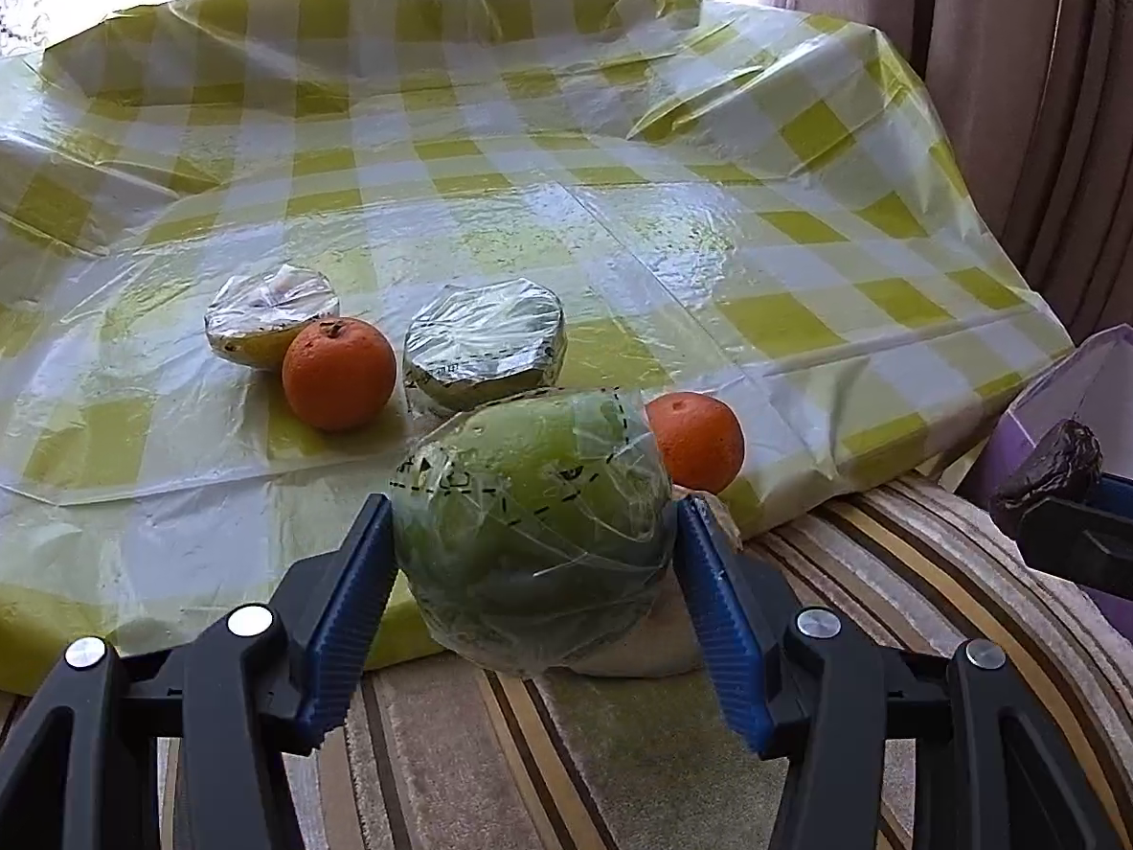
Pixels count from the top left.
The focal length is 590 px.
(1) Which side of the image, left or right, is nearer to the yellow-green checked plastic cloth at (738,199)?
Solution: right
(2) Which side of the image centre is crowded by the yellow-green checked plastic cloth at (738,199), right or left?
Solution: right
